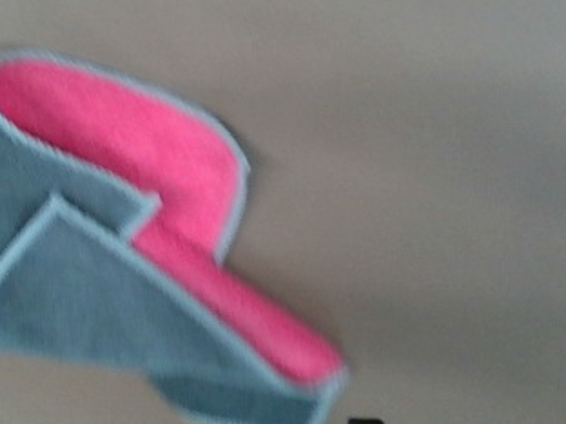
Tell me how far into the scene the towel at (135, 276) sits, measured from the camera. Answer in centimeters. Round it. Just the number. 31
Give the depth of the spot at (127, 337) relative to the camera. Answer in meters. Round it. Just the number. 0.33
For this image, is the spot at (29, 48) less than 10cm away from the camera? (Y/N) N
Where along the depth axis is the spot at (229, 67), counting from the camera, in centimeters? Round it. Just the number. 30
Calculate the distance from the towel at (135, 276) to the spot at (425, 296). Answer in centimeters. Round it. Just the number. 14
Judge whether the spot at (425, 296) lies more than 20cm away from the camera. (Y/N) Y
